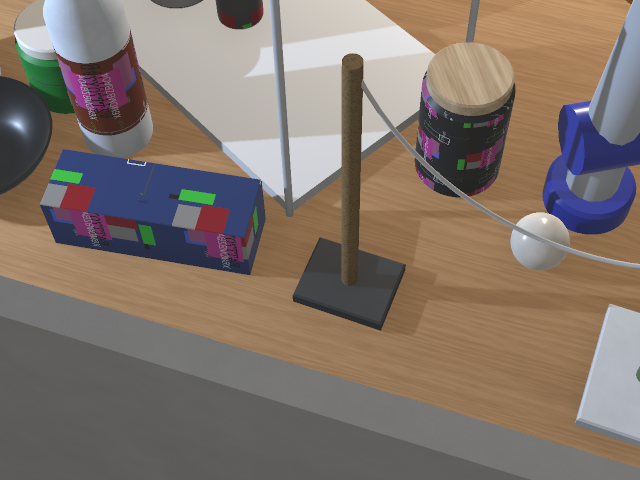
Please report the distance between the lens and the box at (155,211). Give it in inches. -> 39.7 inches.
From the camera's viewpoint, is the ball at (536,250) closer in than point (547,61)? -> Yep.
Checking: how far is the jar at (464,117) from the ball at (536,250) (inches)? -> 5.7 inches.
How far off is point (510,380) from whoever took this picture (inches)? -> 38.7 inches.
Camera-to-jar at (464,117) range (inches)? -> 38.9 inches.
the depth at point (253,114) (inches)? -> 44.9 inches.
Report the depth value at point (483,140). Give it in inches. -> 39.9 inches.
